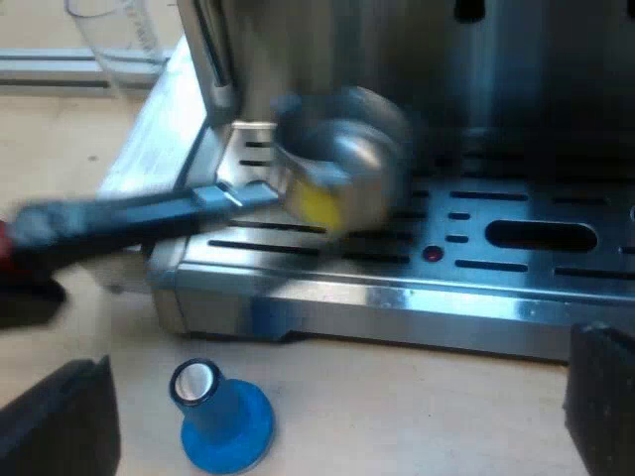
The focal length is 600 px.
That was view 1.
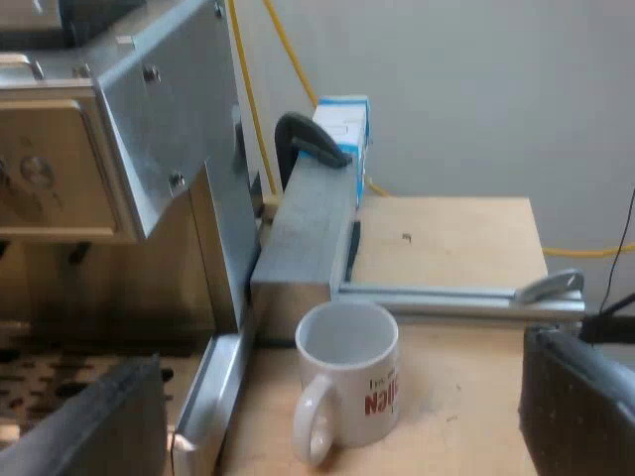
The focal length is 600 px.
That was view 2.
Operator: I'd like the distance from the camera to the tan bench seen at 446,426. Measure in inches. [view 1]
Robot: 12.8 inches
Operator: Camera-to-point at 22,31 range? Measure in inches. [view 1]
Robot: 23.9 inches
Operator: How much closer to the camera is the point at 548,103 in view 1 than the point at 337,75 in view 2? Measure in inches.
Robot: 32.6 inches
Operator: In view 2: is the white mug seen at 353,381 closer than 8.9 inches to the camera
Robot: No
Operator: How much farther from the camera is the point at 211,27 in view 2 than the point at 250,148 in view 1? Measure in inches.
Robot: 3.7 inches
